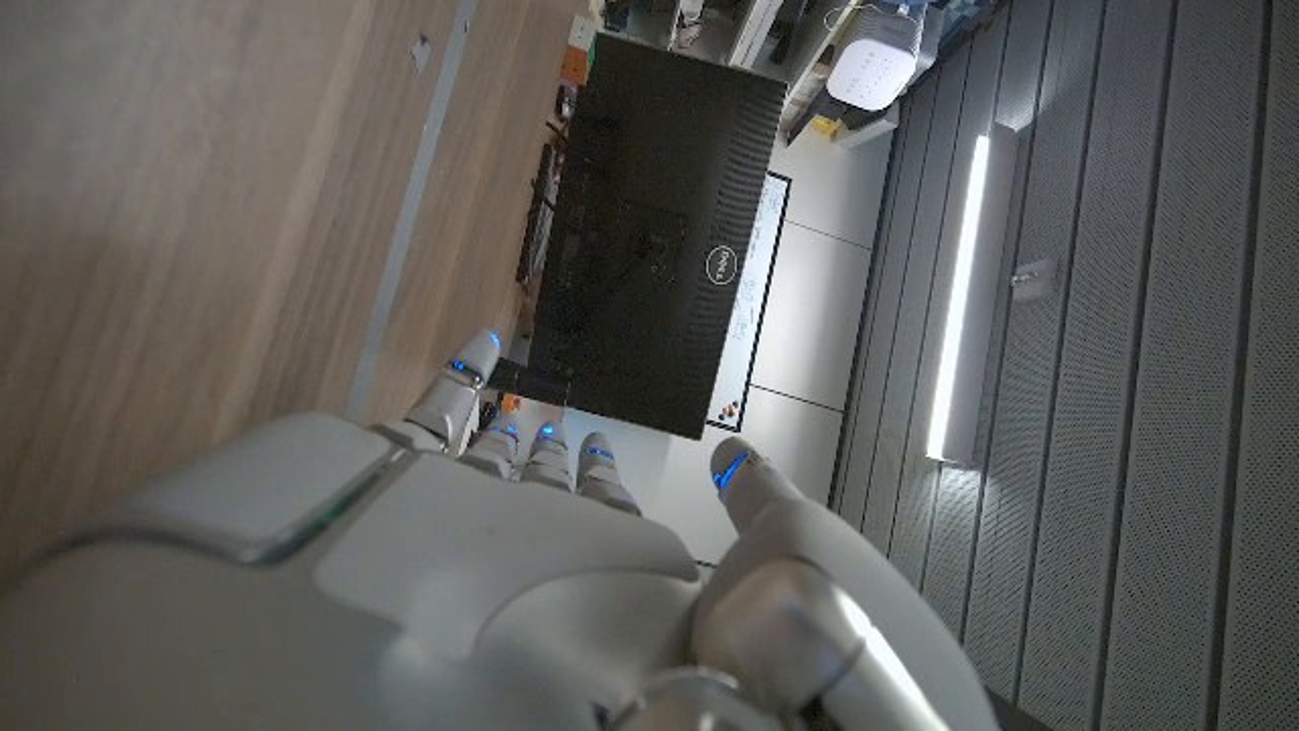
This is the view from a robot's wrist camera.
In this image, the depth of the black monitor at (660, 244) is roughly 31.9 inches.
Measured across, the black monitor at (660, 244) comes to 13.8 inches.
